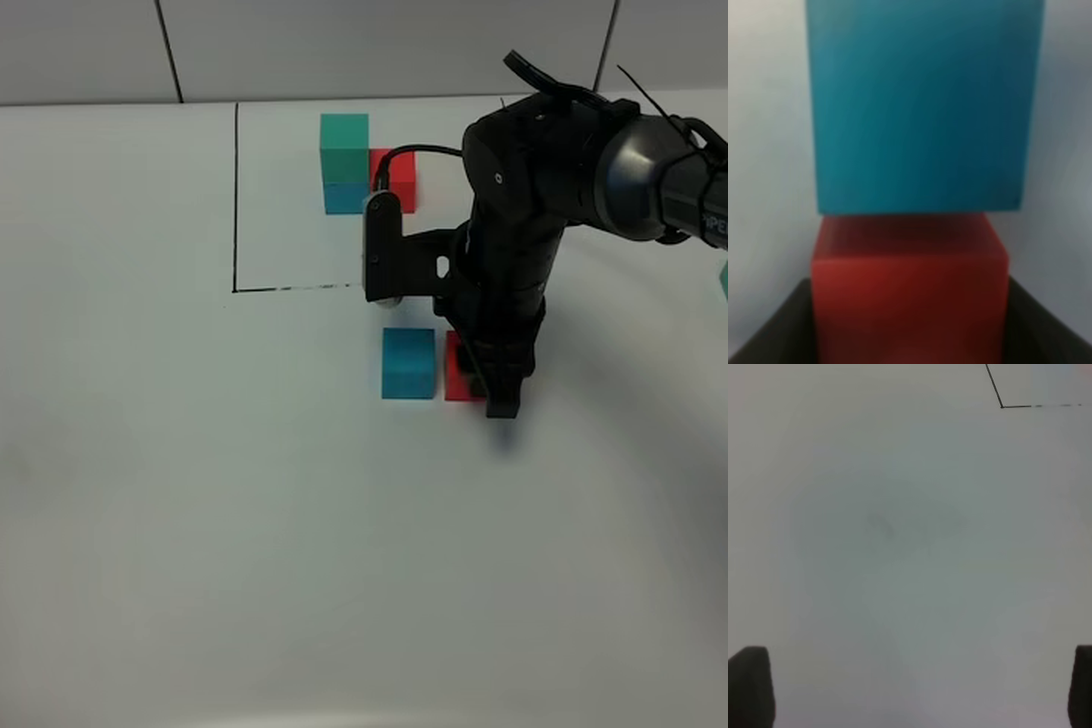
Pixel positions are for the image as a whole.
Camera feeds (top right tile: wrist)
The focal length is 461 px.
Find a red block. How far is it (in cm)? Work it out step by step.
Pixel: (910, 288)
Endpoints: (811, 288), (1008, 288)
Size in pixels = 1008 - 811 = 197 px
Physical size ≈ 4.1 cm
Depth = focal length · physical size / size in pixels = 461 · 4.1 / 197 = 9.6 cm
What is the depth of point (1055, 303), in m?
0.11
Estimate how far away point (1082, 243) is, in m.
0.14
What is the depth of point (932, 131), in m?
0.09
